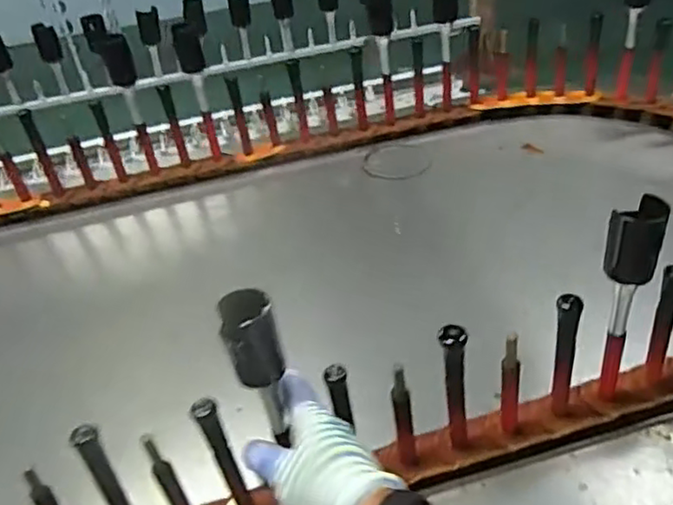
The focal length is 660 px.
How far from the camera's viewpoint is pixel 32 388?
42.56 inches

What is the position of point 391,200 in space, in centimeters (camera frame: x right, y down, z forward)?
(8.6, -8.0, 101.6)

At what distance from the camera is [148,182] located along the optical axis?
3.602 feet

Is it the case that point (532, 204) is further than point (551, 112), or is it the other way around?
point (551, 112)

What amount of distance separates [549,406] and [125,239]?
76.3 centimetres

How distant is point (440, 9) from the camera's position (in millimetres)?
1084

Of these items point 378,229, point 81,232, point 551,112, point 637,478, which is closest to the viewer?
point 637,478

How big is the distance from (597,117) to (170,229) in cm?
78.1

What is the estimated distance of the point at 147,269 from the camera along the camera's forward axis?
1.140 metres

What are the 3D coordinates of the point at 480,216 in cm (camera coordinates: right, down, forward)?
(21.9, -5.5, 98.8)

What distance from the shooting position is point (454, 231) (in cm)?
96.8

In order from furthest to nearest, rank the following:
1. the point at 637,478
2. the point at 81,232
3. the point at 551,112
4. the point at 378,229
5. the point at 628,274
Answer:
the point at 551,112 > the point at 81,232 > the point at 378,229 > the point at 637,478 > the point at 628,274

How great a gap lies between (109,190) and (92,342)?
25.6 cm

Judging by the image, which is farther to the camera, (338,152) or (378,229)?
(338,152)

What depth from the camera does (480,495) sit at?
61.5 centimetres

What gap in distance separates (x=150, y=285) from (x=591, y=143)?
81.4cm

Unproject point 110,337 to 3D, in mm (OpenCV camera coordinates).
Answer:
(-380, 142, 1127)

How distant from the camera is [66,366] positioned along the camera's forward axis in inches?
43.40

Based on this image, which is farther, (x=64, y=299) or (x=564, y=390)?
(x=64, y=299)

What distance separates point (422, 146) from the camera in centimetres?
111.8

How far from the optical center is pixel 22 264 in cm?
106.2

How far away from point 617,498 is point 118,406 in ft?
2.721

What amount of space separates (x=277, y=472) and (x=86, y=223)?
29.85 inches
